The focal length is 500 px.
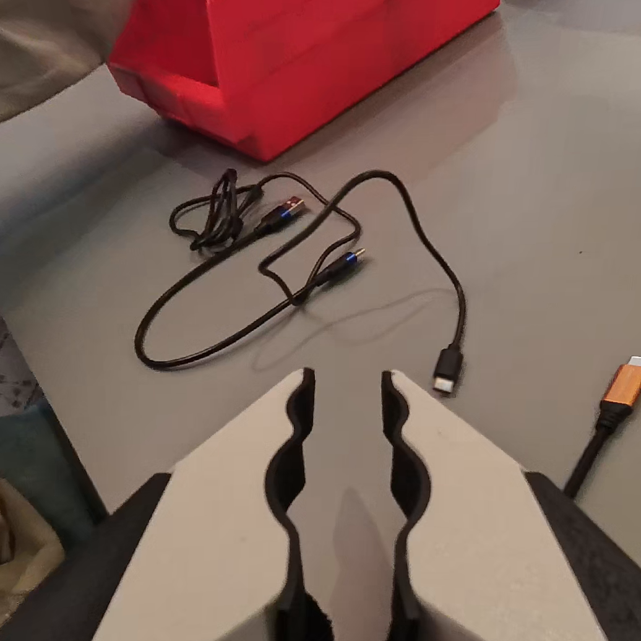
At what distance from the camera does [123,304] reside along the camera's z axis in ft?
1.084

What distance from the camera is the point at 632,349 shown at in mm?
202

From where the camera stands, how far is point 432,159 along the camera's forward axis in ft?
1.149

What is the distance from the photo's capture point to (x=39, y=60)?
38.8 centimetres

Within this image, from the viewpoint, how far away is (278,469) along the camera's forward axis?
0.093 metres

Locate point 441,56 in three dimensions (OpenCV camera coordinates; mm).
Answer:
(103, -204, 459)

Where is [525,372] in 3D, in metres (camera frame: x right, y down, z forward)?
(0.089, 0.025, 0.209)

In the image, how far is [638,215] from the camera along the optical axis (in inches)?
10.21

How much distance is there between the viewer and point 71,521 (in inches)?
12.02

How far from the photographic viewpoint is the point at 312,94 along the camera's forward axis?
40.6 cm

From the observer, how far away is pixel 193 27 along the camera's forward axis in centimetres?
53.2
